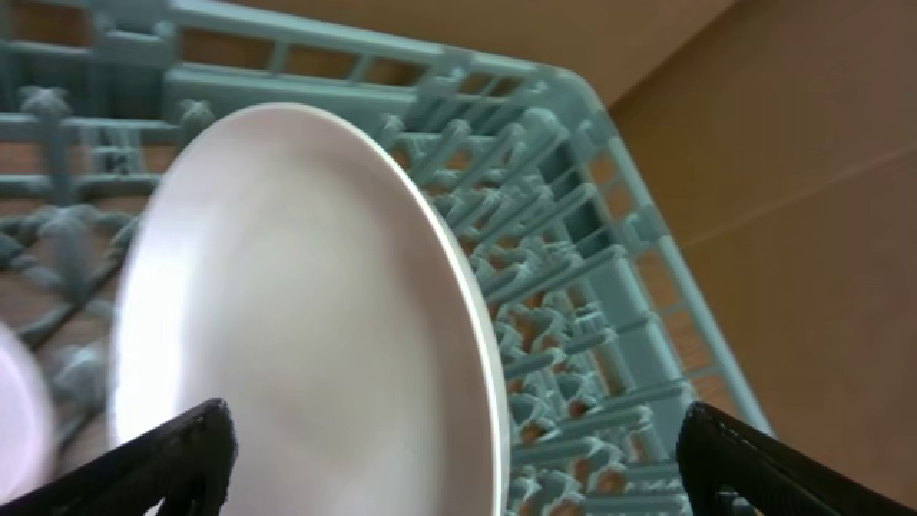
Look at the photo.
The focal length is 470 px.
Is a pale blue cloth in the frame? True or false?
false
